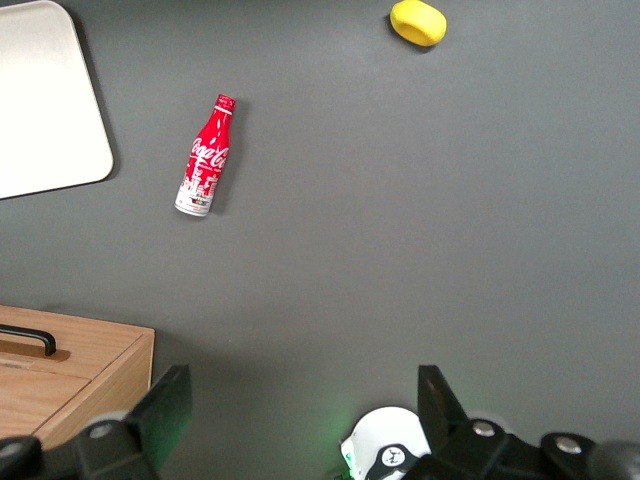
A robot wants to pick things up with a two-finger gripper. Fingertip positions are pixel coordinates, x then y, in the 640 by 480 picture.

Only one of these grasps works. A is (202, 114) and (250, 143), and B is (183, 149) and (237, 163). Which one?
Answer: B

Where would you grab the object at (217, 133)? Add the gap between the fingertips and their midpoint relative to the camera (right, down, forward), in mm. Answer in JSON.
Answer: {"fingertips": [[189, 147], [231, 164]], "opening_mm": 70, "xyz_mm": [-179, -133, 605]}

